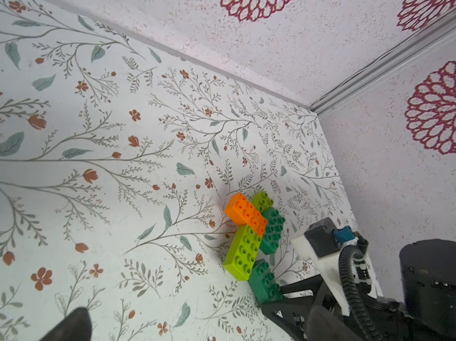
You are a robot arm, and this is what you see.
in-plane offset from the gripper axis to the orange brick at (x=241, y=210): 2.2 in to the right, then 3.7 in down.
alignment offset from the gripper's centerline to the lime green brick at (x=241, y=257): 2.0 in to the right, then 5.2 in down.
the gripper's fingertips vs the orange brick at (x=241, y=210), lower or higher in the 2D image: Lower.
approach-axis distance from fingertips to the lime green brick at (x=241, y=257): 6.9 in.
